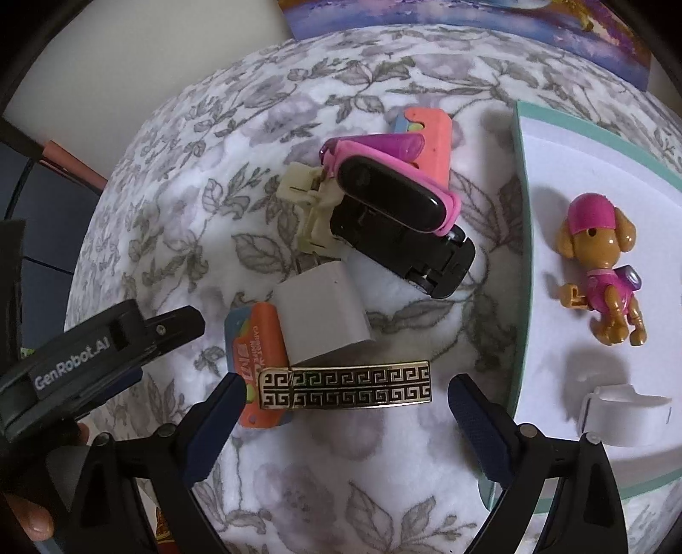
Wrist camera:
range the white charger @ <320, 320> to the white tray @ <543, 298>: 115 millimetres
